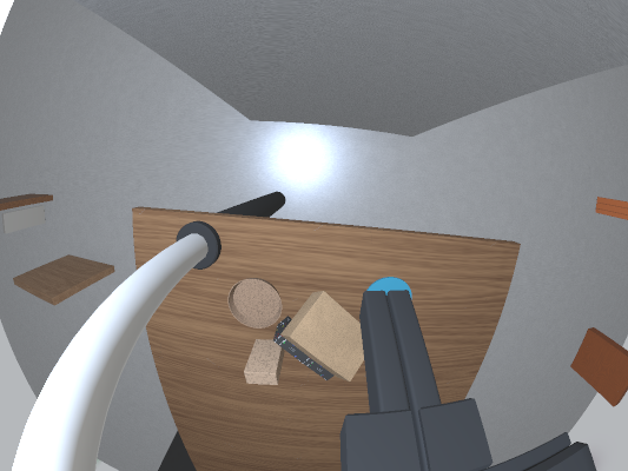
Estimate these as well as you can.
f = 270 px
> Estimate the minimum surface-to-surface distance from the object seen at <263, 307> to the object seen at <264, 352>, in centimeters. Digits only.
4.0
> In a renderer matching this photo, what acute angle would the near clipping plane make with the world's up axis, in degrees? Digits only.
77
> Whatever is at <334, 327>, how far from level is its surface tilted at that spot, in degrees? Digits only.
39
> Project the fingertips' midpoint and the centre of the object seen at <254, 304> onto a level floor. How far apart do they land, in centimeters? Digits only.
23.2
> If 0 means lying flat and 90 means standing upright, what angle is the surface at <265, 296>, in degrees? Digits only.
0
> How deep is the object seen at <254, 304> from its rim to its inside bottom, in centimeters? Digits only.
1.7
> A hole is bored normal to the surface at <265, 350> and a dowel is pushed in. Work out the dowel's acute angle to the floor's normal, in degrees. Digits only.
90
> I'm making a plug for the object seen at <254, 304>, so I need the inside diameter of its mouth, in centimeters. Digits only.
10.2
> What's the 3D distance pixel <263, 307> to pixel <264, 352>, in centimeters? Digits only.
8.8
